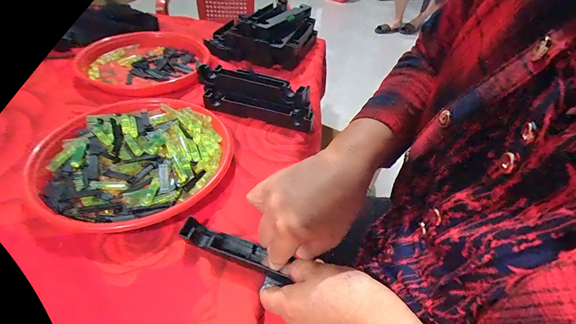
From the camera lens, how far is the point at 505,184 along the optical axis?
0.561ft

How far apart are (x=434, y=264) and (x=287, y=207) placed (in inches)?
4.88

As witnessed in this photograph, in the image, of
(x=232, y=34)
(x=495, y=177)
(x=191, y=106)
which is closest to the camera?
(x=495, y=177)

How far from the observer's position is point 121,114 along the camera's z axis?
18.06 inches

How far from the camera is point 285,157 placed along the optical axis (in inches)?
18.06

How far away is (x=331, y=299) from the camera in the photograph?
233 millimetres

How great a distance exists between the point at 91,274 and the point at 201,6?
4.513ft

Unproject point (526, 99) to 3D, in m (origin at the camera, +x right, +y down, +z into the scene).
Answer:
(0.129, -0.034, 0.158)

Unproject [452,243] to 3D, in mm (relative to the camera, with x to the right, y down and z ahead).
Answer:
(110, 55, 197)

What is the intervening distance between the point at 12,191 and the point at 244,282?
0.31 meters

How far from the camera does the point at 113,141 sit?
0.42 meters

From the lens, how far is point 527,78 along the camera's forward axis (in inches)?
6.08

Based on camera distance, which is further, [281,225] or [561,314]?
[281,225]

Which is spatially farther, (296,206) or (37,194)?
(37,194)

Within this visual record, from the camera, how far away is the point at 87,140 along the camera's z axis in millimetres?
413

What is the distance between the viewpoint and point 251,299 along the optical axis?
29.7 centimetres

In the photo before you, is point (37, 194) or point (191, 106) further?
point (191, 106)

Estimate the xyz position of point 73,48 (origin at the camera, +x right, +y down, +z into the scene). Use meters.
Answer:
(-0.438, -0.232, 0.599)

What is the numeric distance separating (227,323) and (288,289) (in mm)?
80

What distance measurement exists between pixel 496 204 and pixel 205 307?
0.874ft

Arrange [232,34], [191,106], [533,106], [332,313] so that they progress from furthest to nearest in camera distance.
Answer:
[232,34] → [191,106] → [332,313] → [533,106]

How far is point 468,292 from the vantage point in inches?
6.81

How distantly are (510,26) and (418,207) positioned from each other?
14.9 cm
